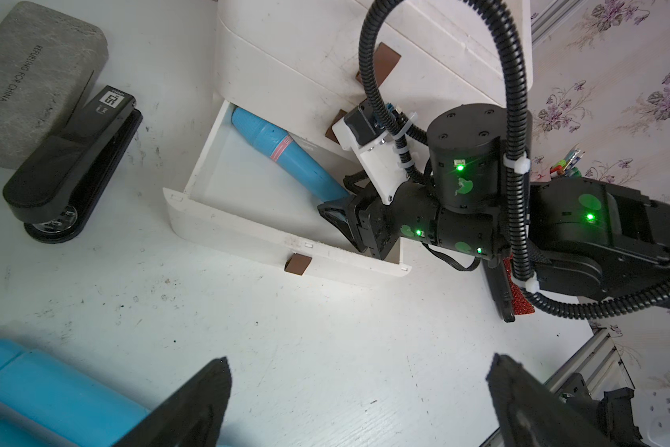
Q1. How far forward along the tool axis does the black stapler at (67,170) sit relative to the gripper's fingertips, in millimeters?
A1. 150 mm forward.

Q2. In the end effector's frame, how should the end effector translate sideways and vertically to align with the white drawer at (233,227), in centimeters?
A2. Go 11.8 cm left and 2.9 cm down.

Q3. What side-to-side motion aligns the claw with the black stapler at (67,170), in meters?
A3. 0.242 m left or so.

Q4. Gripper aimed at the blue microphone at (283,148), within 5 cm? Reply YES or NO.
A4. NO

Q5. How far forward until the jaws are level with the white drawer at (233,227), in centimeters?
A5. 15.3 cm.

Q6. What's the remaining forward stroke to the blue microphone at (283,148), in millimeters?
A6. 260 mm along the approach axis.

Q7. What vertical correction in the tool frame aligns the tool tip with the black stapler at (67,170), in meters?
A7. The gripper should go 0.022 m up.

